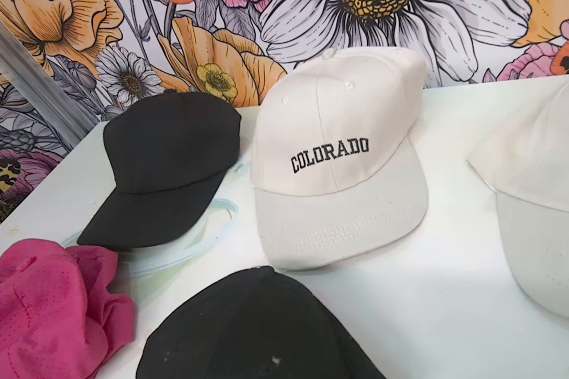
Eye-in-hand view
Trading the positions of the black cap at column 171, row 144 and the pink cap at column 27, row 334, which of them, the pink cap at column 27, row 334 or the black cap at column 171, row 144, moves to the left?
=> The black cap.
Which way would a fan aimed from the pink cap at column 27, row 334 at the black cap at column 171, row 144 push the air, left or right as seen by the camera?
=> Right.
Were both items moved onto the same ray from the camera without changing their distances, which would be the occluded one, the black cap at column 171, row 144 or the pink cap at column 27, row 334?
=> The black cap.
Is the sign of range_to(the black cap at column 171, row 144) minus range_to(the pink cap at column 27, row 334) positive or negative?
=> Positive.
